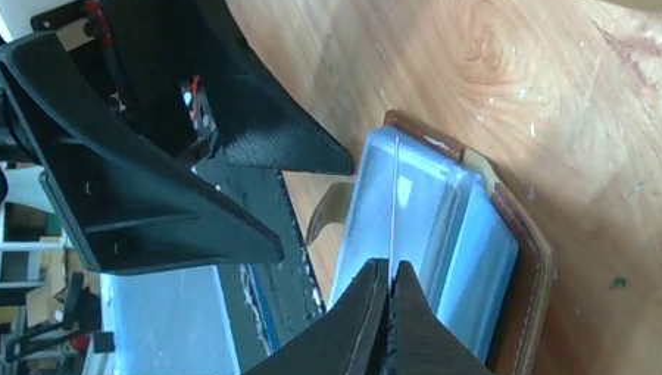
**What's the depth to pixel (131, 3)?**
29.3 centimeters.

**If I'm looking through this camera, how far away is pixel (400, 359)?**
8.5 centimeters.

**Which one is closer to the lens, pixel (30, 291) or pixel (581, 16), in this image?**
Pixel (581, 16).

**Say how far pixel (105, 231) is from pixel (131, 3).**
10.1 centimeters.

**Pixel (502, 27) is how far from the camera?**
22.0 centimeters.

